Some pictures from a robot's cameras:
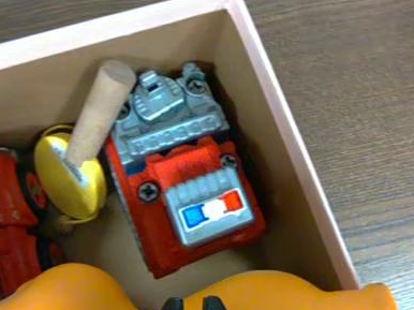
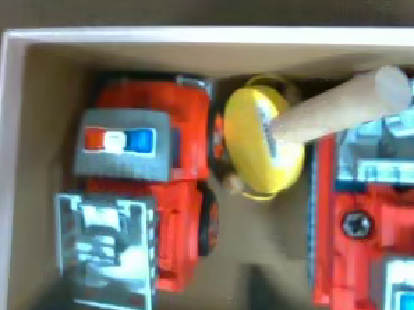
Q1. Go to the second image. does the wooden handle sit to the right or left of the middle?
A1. Right.

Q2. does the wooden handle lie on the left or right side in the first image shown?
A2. Left.

